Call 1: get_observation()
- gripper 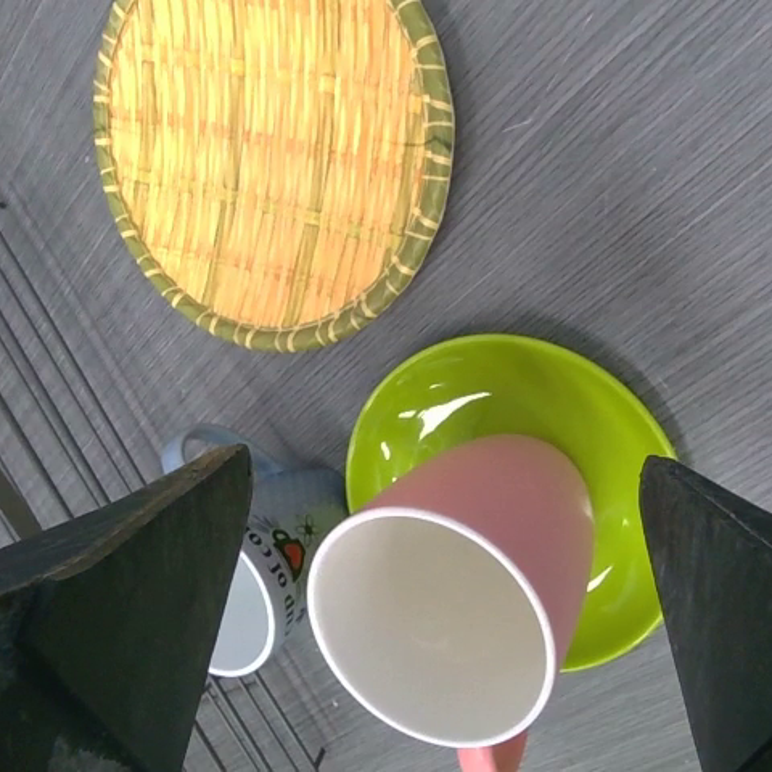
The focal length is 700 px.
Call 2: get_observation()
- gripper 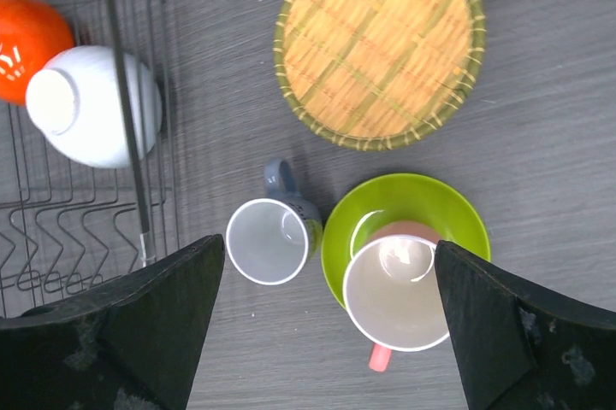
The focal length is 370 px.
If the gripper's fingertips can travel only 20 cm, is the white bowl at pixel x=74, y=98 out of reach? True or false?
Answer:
true
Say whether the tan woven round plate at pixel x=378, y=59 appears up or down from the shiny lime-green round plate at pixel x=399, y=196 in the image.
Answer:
up
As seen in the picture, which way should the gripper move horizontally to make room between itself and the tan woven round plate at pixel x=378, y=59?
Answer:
left
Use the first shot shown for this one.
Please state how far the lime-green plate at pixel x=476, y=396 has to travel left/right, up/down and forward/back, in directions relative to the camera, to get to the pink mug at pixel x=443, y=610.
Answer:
1.3 cm left, 7.2 cm down, 5.6 cm back
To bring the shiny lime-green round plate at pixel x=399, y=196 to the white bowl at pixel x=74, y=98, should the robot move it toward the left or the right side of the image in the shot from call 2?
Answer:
left
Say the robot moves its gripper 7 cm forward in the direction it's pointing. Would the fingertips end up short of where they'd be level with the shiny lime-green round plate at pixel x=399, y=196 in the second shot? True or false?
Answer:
true
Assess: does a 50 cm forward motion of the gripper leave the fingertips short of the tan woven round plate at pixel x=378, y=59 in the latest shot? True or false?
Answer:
false
